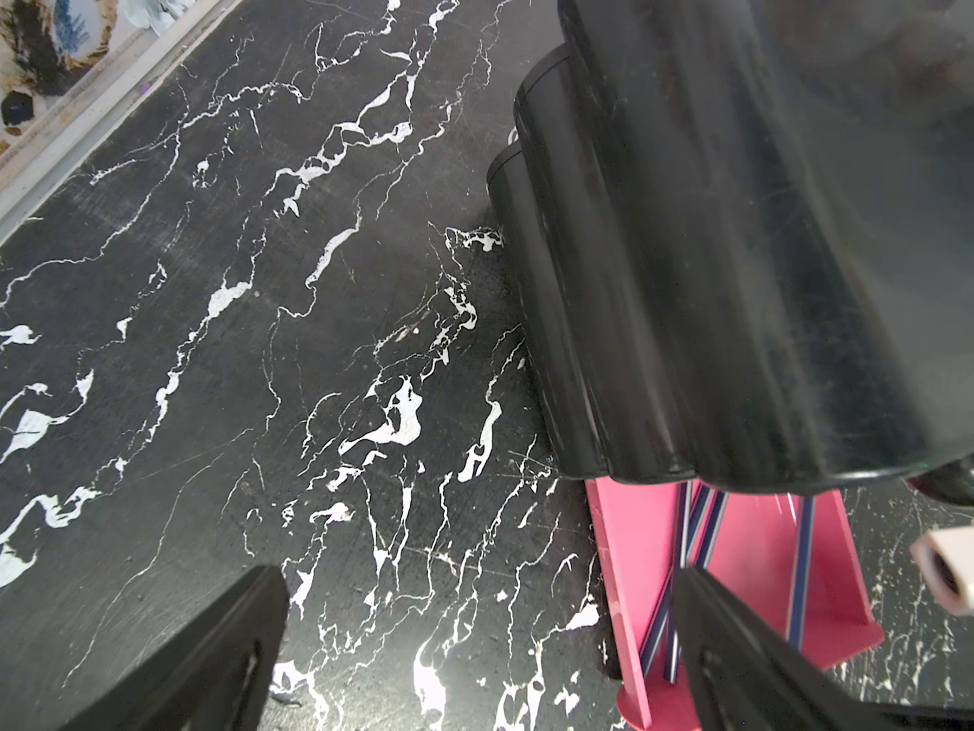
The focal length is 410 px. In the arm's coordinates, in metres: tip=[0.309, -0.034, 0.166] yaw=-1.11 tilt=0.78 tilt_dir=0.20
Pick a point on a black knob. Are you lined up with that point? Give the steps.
Black knob: pixel (958, 488)
Where the gripper would land if lowered vertically: (417, 524)
Error right in the picture ≈ 0.171 m
Error up in the picture ≈ 0.020 m
Picture right, in the arm's axes = (cos(yaw), sin(yaw)) = (cos(-1.11), sin(-1.11)) = (0.445, -0.896)
Picture up, in the arm's axes = (-sin(yaw), cos(yaw)) = (0.896, 0.445)
Move = error right · picture right + error up · picture up = 0.171 · (0.445, -0.896) + 0.020 · (0.896, 0.445) = (0.094, -0.144) m
Target = tip + move = (0.309, -0.034) + (0.094, -0.144) = (0.403, -0.178) m
Length of the move = √(0.094² + (-0.144)²) = 0.172 m
Lined up (within 0.02 m)? 0.172 ≥ 0.02, so no
